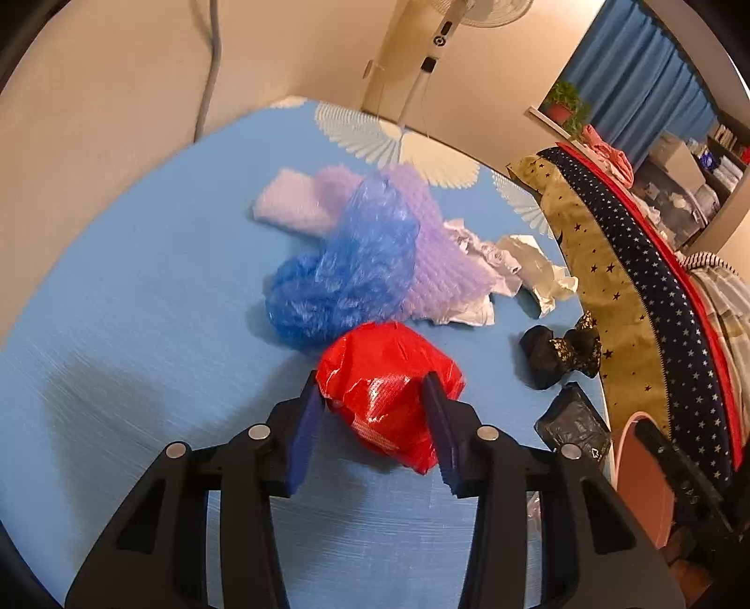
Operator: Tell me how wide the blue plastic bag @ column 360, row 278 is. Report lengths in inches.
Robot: 2.1 inches
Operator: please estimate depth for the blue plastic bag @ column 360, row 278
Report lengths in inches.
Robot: 5.7 inches
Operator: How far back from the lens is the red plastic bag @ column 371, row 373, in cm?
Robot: 11.6 centimeters
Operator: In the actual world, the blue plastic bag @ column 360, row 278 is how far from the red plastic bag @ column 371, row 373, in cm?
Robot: 5.0 centimeters
